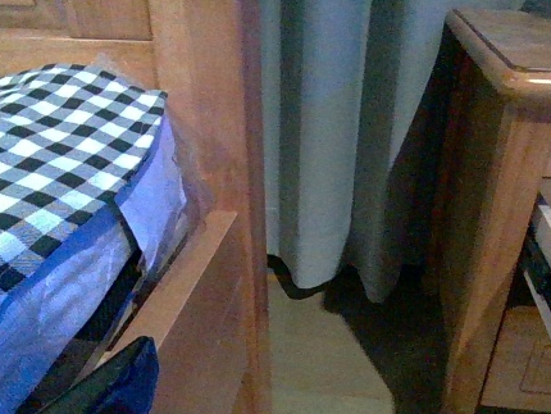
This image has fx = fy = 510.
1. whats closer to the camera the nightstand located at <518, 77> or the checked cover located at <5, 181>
the checked cover
